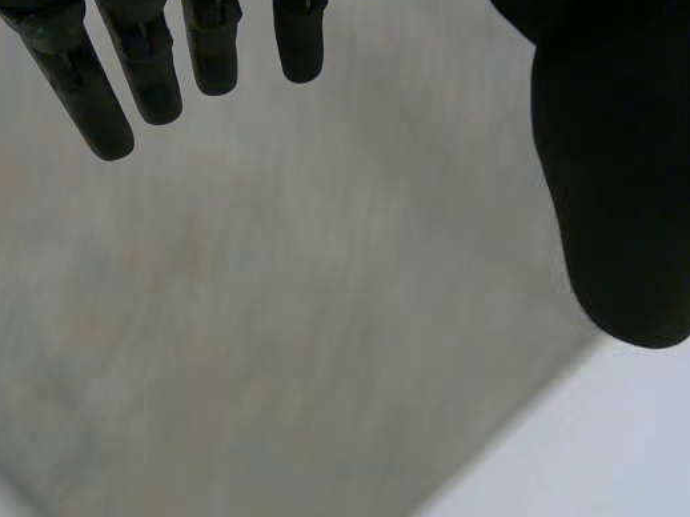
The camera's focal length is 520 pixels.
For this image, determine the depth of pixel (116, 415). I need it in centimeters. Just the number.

54.1

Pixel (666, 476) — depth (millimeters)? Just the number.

421

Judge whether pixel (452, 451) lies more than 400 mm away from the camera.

Yes

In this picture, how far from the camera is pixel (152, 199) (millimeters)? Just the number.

556

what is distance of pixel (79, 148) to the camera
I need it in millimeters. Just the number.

542

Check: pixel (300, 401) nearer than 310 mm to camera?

No

